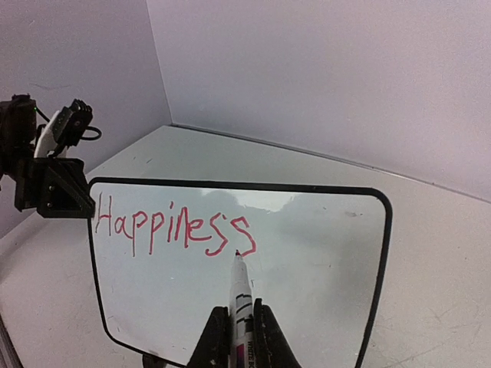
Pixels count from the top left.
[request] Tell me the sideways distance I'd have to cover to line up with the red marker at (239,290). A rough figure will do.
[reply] left: 2 mm
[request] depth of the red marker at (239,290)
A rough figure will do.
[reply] 104 mm
